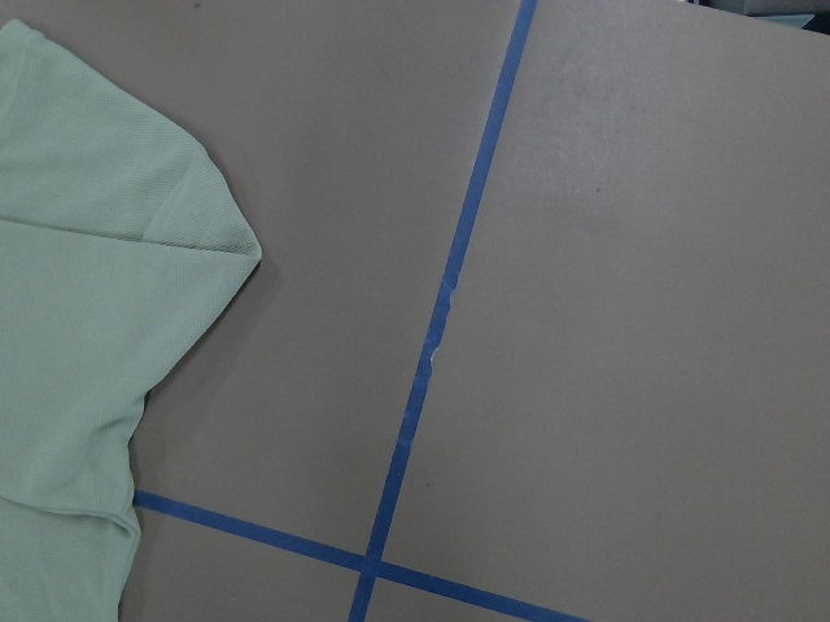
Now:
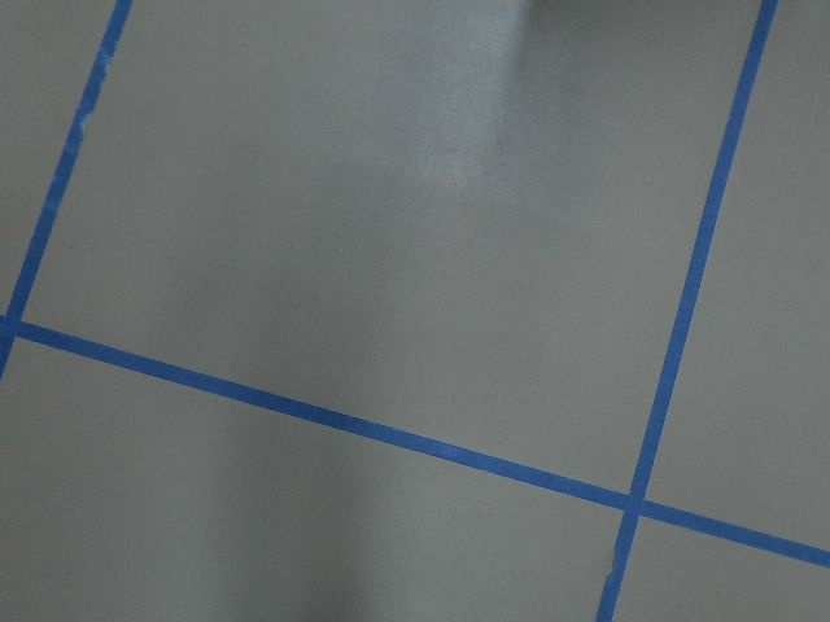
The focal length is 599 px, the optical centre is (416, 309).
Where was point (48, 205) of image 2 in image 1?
[401, 442]
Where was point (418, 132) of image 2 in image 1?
[770, 355]
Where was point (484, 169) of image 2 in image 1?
out of view
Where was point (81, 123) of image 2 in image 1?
[429, 358]
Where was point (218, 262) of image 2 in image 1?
[574, 497]
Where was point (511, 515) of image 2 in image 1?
out of view
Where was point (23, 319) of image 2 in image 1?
[384, 559]
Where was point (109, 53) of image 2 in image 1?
[451, 286]
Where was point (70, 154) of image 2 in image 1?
[420, 390]
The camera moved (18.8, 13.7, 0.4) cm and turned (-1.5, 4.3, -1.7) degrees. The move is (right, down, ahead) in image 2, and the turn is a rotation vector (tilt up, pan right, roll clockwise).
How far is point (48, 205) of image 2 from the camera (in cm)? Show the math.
Same point in image 1: (401, 442)
Lens distortion: small
Without the rotation = (401, 442) rotated by (1.5, -4.3, 1.7) degrees = (352, 425)
Parallax in x = 352 - 48 = 304 px
Pixels from centre = 352 - 416 = -64 px
Depth = (focal length * move right - pixels from centre * move ahead) / parallax = (599 * 18.8 - (-64) * 0.4) / 304 = (11261.2 - (-25.6)) / 304 = 11286.8 / 304 = 37.1 cm
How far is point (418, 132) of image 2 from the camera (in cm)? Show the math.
Same point in image 1: (770, 355)
Lens distortion: small
Without the rotation = (770, 355) rotated by (1.5, -4.3, 1.7) degrees = (710, 347)
Parallax in x = 710 - 418 = 292 px
Pixels from centre = 710 - 416 = 294 px
Depth = (focal length * move right - pixels from centre * move ahead) / parallax = (599 * 18.8 - 294 * 0.4) / 292 = (11261.2 - 117.6) / 292 = 11143.6 / 292 = 38.2 cm
